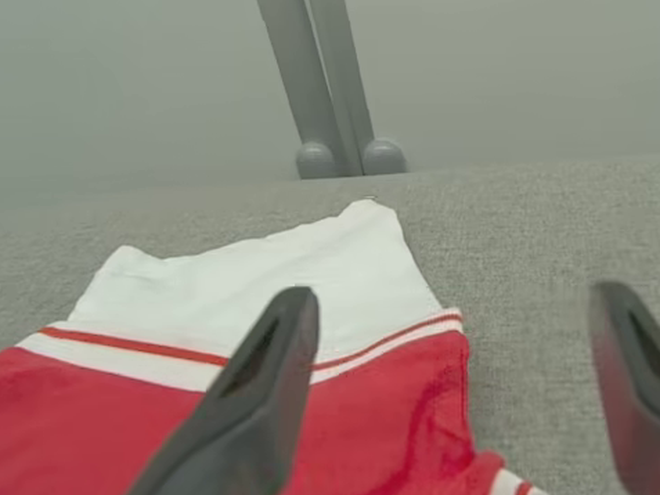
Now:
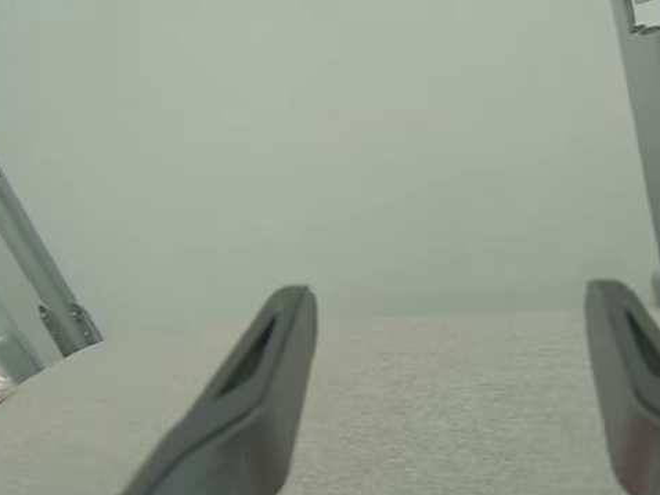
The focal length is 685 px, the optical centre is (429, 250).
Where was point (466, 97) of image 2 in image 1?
out of view
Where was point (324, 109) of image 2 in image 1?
out of view
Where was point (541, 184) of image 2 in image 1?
[166, 58]
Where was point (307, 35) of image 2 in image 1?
out of view
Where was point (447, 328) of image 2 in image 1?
out of view
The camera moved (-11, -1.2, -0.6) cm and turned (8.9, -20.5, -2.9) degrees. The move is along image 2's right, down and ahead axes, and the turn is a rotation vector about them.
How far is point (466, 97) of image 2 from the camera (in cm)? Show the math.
In image 1: out of view, so can't triangulate
Estimated depth ≈ 68.0 cm
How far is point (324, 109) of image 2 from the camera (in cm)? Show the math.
In image 1: out of view, so can't triangulate
Estimated depth ≈ 75.9 cm
